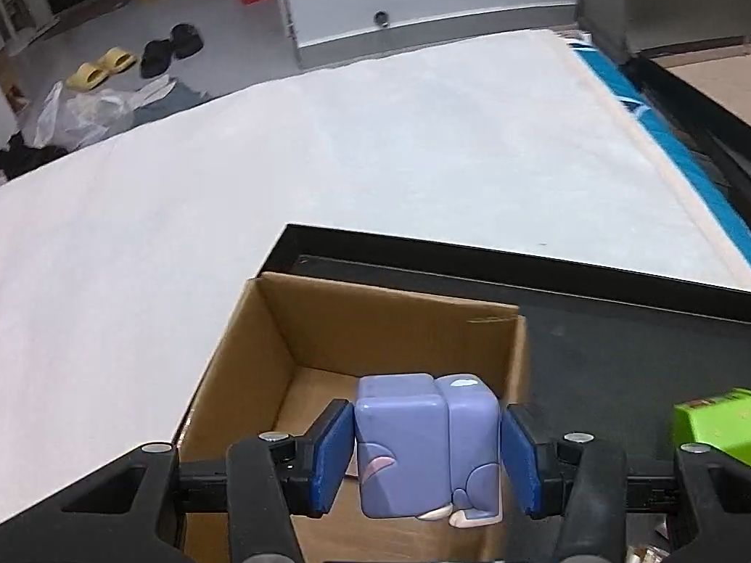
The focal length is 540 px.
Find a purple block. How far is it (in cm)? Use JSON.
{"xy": [403, 424], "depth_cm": 13.0}
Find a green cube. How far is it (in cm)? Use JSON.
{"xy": [733, 424], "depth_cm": 26.7}
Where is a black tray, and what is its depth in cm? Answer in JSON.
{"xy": [621, 345], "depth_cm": 35.4}
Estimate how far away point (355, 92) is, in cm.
58.3
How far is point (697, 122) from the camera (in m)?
0.549
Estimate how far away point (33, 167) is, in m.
1.271
